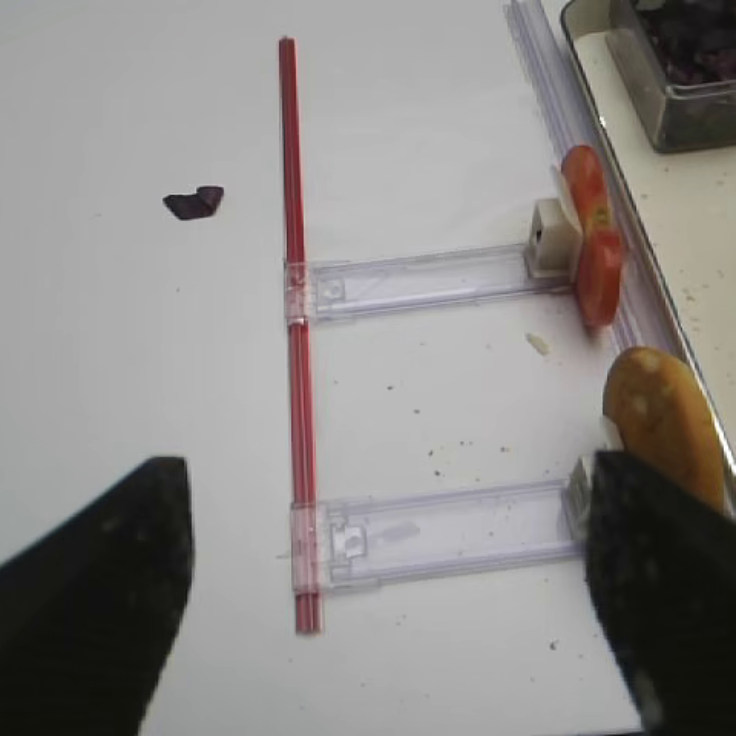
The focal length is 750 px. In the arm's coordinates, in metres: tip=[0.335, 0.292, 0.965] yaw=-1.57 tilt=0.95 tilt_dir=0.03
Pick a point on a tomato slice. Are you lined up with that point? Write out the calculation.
Tomato slice: pixel (600, 267)
Spot straight below the gripper: (404, 697)
Gap right in the picture ≈ 0.093 m
Gap up in the picture ≈ 0.171 m
Picture right, in the arm's axes = (cos(yaw), sin(yaw)) = (cos(-1.57), sin(-1.57)) = (0.001, -1.000)
Picture up, in the arm's axes = (-sin(yaw), cos(yaw)) = (1.000, 0.001)
Move = gap right × picture right + gap up × picture up = 0.093 × (0.001, -1.000) + 0.171 × (1.000, 0.001) = (0.171, -0.093) m
Target = tip + move = (0.335, 0.292) + (0.171, -0.093) = (0.506, 0.199) m
Distance to move = √(0.171² + (-0.093)²) = 0.195 m
Lined up (within 0.02 m)? 0.195 ≥ 0.02, so no
